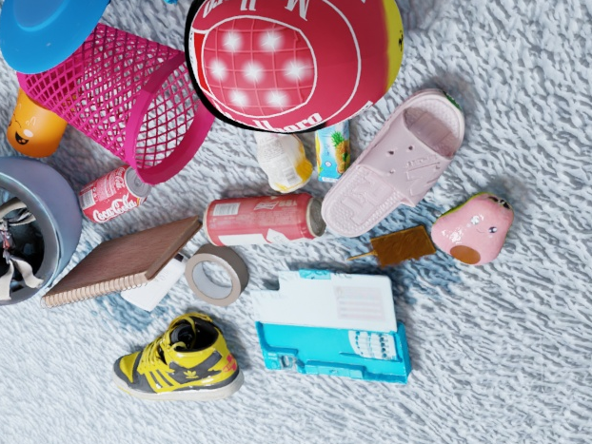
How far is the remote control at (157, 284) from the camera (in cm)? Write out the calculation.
Edges: (123, 299), (184, 257)
Actual span across the line of sight ~ 11.5 cm
Span in the image = sqrt((184 - 123)**2 + (299 - 257)**2) = 74 px
Focal length ~ 870 px
Distance from the camera = focal length * actual span / span in the image = 870 * 11.5 / 74 = 135.2 cm
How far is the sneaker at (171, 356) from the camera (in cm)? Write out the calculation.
Edges: (112, 367), (239, 367)
Actual span across the line of sight ~ 20.2 cm
Span in the image = 239 - 112 = 127 px
Distance from the camera = focal length * actual span / span in the image = 870 * 20.2 / 127 = 138.4 cm
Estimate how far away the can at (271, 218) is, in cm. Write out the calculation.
Edges: (203, 225), (321, 215)
Actual span across the line of sight ~ 16.4 cm
Span in the image = sqrt((321 - 203)**2 + (225 - 215)**2) = 118 px
Distance from the camera = focal length * actual span / span in the image = 870 * 16.4 / 118 = 120.9 cm
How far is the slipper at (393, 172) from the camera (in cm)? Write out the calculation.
Edges: (449, 97), (336, 234)
Actual span across the line of sight ~ 21.9 cm
Span in the image = sqrt((449 - 336)**2 + (234 - 97)**2) = 178 px
Distance from the camera = focal length * actual span / span in the image = 870 * 21.9 / 178 = 107.0 cm
